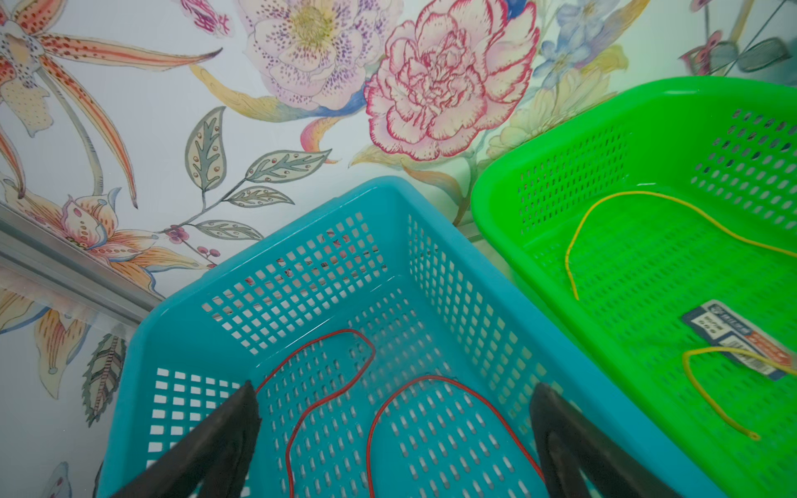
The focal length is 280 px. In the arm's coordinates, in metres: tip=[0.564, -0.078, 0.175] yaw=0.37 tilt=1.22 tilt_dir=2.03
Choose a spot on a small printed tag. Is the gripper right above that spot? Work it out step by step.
Small printed tag: at (718, 324)
Going straight down, the gripper lands at: (445, 463)
Gap right in the image ~ 0.218 m
Gap up in the image ~ 0.073 m
Image right, in the arm's axes = (cos(yaw), sin(yaw)) = (cos(0.37), sin(0.37)) = (0.932, 0.362)
Image up, in the arm's axes = (-sin(yaw), cos(yaw)) = (-0.362, 0.932)
Move = gap right * image right + gap up * image up = 0.218 * (0.932, 0.362) + 0.073 * (-0.362, 0.932) = (0.177, 0.147) m
New position = tip + move = (0.564, -0.078) + (0.177, 0.147) = (0.741, 0.069) m
Distance to move = sqrt(0.177**2 + 0.147**2) = 0.230 m
Lined up (within 0.02 m)? 0.230 >= 0.02, so no
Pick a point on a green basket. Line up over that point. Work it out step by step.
Green basket: at (693, 139)
Going straight down, the gripper lands at: (445, 463)
Gap right in the image ~ 0.267 m
Gap up in the image ~ 0.216 m
Image right, in the arm's axes = (cos(yaw), sin(yaw)) = (cos(0.37), sin(0.37)) = (0.932, 0.362)
Image up, in the arm's axes = (-sin(yaw), cos(yaw)) = (-0.362, 0.932)
Move = gap right * image right + gap up * image up = 0.267 * (0.932, 0.362) + 0.216 * (-0.362, 0.932) = (0.171, 0.298) m
New position = tip + move = (0.564, -0.078) + (0.171, 0.298) = (0.735, 0.220) m
Distance to move = sqrt(0.171**2 + 0.298**2) = 0.344 m
Lined up before moving (within 0.02 m)? 0.344 >= 0.02, so no
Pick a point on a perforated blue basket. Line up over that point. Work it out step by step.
Perforated blue basket: at (372, 267)
Going straight down, the gripper lands at: (445, 463)
Gap right in the image ~ -0.056 m
Gap up in the image ~ 0.161 m
Image right, in the arm's axes = (cos(yaw), sin(yaw)) = (cos(0.37), sin(0.37)) = (0.932, 0.362)
Image up, in the arm's axes = (-sin(yaw), cos(yaw)) = (-0.362, 0.932)
Move = gap right * image right + gap up * image up = -0.056 * (0.932, 0.362) + 0.161 * (-0.362, 0.932) = (-0.110, 0.130) m
New position = tip + move = (0.564, -0.078) + (-0.110, 0.130) = (0.454, 0.052) m
Distance to move = sqrt((-0.110)**2 + 0.130**2) = 0.170 m
Lined up before moving (within 0.02 m)? 0.170 >= 0.02, so no
